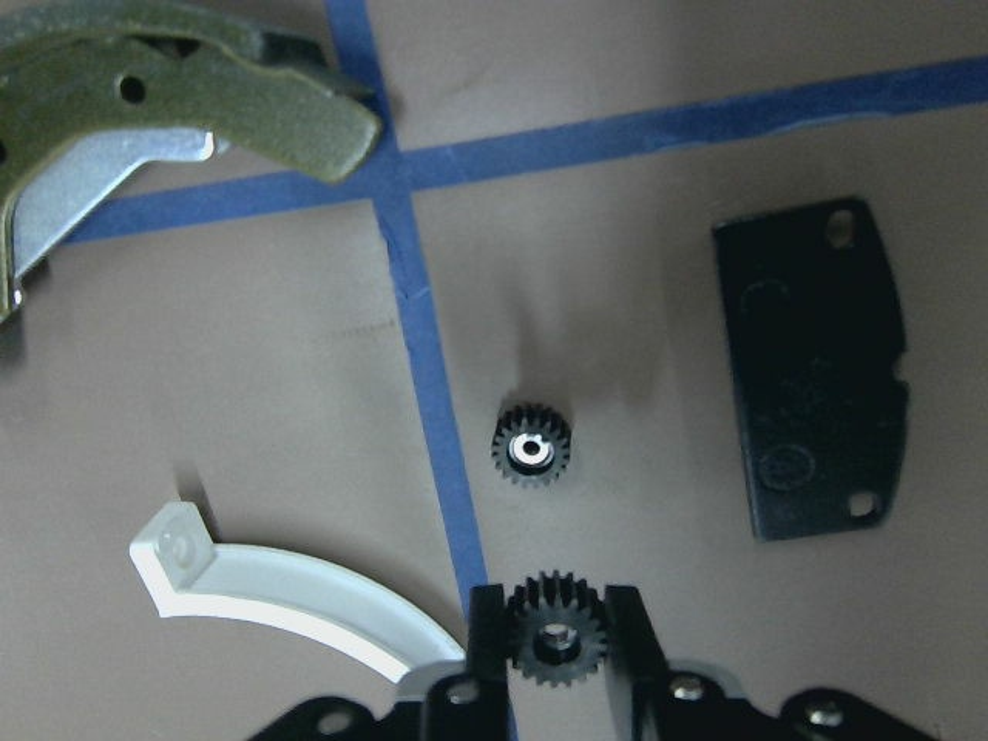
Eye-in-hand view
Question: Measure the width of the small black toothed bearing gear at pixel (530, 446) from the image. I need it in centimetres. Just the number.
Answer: 2.1

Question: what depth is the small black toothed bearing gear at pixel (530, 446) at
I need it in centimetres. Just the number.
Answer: 19.8

